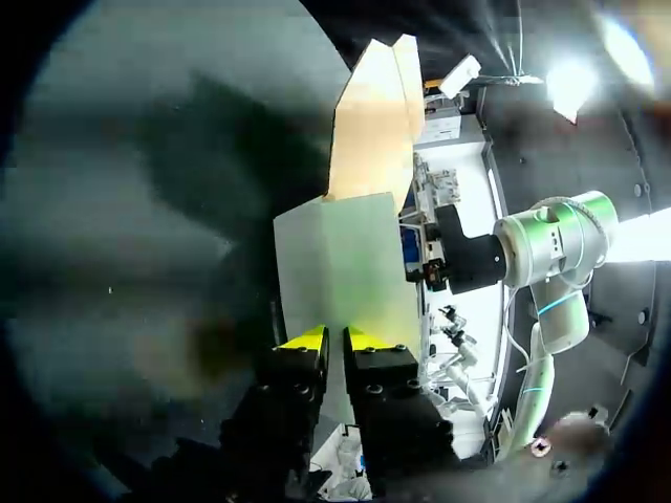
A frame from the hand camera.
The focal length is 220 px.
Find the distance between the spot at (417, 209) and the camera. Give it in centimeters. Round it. Approximately 425cm.
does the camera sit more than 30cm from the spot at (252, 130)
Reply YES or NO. NO
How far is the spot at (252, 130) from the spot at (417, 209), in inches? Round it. Best guess: 177in.
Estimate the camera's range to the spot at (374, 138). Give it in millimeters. Roughly 154mm.
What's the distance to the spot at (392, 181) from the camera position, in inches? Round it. It's about 9in away.
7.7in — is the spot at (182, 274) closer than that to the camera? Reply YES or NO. YES
